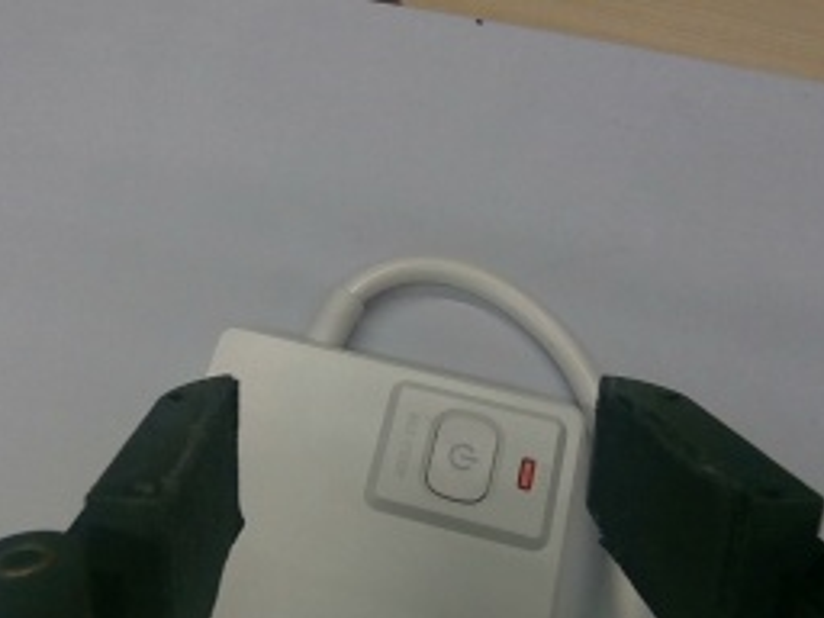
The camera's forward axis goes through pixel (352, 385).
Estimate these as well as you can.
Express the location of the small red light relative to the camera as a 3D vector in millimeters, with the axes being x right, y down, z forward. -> (36, 19, 147)
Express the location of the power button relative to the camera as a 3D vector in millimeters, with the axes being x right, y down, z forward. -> (21, 14, 149)
